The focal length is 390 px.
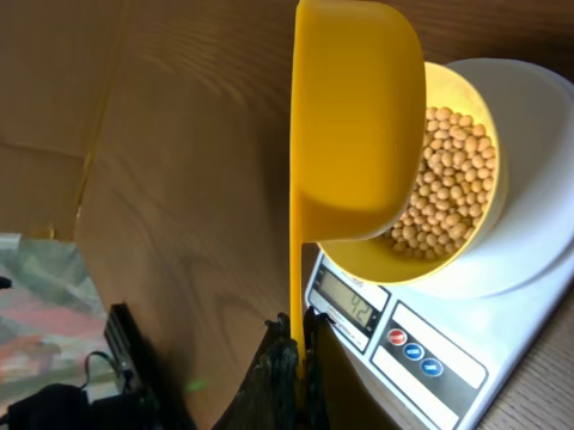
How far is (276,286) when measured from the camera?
1.262ft

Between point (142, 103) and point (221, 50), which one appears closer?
point (221, 50)

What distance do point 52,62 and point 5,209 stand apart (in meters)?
0.327

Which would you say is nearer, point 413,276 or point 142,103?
point 413,276

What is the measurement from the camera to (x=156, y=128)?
627 mm

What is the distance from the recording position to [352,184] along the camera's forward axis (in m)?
0.097

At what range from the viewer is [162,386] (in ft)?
1.716

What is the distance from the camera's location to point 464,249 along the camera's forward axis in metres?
0.173

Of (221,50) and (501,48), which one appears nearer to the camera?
(501,48)

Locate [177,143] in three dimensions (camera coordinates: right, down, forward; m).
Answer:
(-0.160, -0.104, 0.565)

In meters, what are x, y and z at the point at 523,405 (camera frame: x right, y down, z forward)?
(0.137, 0.111, 0.223)

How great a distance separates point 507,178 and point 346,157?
138mm

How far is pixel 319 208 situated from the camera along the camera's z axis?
0.314 ft

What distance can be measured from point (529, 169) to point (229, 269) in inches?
12.74

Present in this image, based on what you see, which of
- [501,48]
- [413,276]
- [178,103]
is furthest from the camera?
[178,103]

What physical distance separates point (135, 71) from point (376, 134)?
0.735 metres

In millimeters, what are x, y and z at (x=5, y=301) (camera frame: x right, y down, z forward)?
(-662, 204, 904)

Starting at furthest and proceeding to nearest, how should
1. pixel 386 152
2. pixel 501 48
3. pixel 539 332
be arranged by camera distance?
pixel 501 48 > pixel 539 332 > pixel 386 152

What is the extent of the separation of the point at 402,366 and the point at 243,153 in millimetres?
283

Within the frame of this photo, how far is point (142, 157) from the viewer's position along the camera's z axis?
0.652 m

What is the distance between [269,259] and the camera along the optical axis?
396mm

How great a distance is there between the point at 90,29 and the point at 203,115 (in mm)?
433

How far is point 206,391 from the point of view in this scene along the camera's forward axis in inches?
17.93
